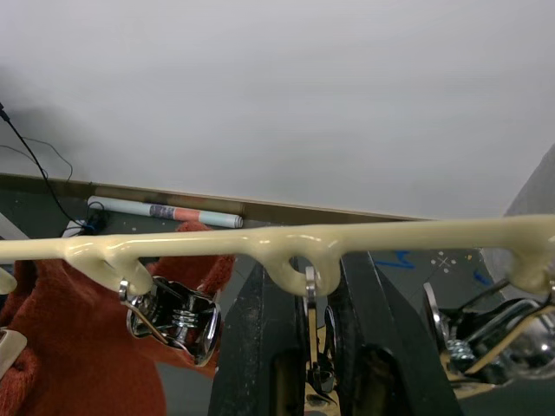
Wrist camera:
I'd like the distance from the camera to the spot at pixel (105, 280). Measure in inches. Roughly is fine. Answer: 3
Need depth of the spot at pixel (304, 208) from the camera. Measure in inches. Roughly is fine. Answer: 40
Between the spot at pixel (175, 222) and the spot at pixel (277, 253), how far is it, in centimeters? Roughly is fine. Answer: 113
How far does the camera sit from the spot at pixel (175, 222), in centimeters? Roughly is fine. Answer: 115
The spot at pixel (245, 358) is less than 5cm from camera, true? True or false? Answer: false
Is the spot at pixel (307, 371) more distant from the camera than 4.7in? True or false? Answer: false
